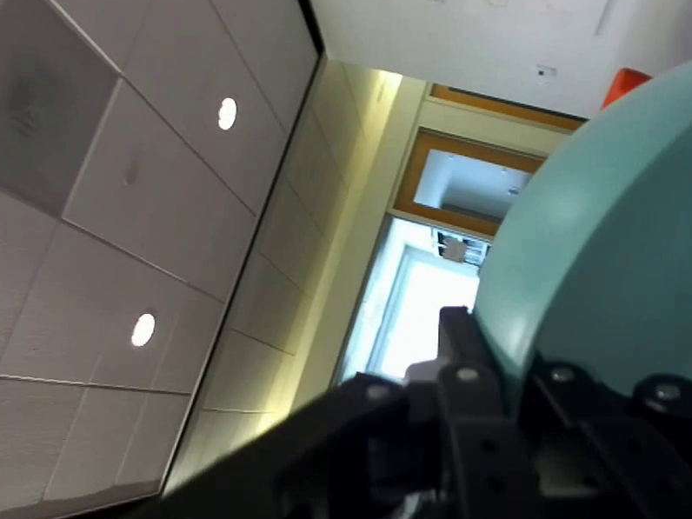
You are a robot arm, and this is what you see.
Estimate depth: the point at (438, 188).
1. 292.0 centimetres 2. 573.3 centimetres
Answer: 2
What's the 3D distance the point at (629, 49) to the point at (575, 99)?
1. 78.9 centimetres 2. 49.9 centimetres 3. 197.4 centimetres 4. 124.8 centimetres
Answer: 2
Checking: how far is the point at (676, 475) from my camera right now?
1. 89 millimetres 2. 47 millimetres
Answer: 1
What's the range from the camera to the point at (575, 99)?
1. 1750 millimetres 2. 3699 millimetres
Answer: 2
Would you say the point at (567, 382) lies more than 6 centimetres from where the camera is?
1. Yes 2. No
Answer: 1
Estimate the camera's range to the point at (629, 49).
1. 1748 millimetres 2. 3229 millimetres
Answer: 2
